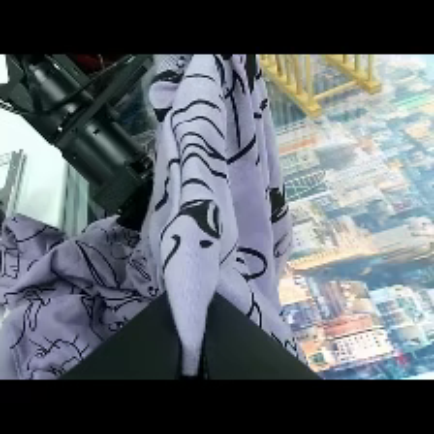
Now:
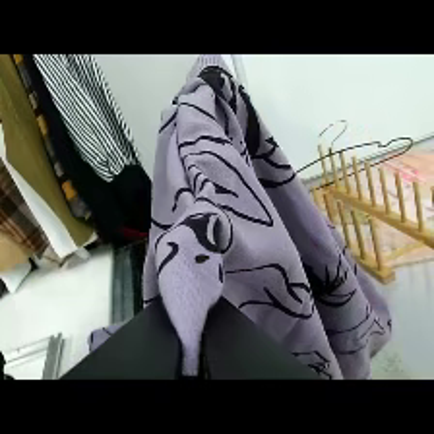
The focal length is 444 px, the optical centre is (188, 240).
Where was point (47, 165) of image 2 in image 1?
out of view
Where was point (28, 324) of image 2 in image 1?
out of view
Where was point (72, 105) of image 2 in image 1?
out of view
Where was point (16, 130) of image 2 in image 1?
out of view
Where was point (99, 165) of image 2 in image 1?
out of view
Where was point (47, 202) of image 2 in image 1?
out of view
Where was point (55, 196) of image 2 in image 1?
out of view
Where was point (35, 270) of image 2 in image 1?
out of view
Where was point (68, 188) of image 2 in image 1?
out of view
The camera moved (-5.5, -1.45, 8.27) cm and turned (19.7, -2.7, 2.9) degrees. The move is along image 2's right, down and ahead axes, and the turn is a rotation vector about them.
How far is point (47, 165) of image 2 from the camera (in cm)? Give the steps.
Same point in image 1: out of view, so can't triangulate
Estimated depth ≈ 82.4 cm
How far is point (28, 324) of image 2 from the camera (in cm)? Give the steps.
Same point in image 1: out of view, so can't triangulate
Estimated depth ≈ 82.7 cm
